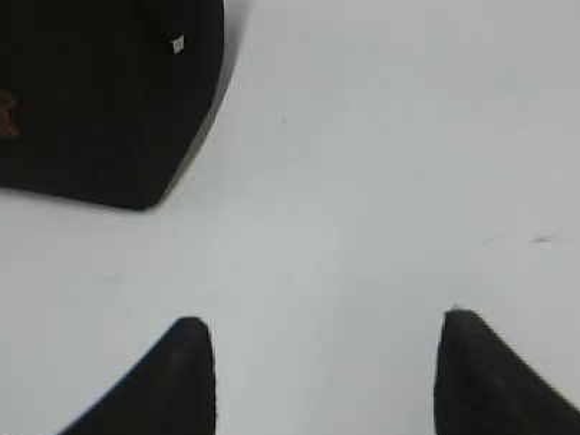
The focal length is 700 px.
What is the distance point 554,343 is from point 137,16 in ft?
0.88

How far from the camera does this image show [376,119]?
0.45 meters

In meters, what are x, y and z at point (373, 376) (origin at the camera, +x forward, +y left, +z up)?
(0.351, -0.042, -0.080)

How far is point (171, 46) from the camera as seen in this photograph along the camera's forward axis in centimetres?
39.0

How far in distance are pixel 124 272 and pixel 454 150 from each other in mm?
209

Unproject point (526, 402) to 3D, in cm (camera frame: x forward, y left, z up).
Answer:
(8.7, -3.0, -2.3)

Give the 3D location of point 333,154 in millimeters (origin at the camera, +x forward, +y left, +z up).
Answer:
(432, -27, 39)

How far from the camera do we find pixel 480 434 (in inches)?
3.71

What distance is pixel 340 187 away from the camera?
1.370 feet

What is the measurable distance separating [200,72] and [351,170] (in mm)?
107

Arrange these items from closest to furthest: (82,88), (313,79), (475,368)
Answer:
(475,368)
(82,88)
(313,79)

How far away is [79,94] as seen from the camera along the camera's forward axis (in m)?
0.36

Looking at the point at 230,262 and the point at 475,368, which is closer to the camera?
the point at 475,368

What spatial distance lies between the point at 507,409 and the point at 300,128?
0.37m

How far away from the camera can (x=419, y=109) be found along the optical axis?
452 millimetres

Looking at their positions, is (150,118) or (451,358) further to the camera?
(150,118)

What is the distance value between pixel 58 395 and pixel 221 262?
0.343 feet

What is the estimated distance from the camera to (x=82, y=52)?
34.8 centimetres

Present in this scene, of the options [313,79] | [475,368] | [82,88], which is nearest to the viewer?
[475,368]

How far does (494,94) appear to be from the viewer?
0.46 m

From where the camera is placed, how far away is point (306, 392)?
348mm

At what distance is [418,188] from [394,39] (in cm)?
12.9

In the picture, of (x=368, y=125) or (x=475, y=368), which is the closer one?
(x=475, y=368)
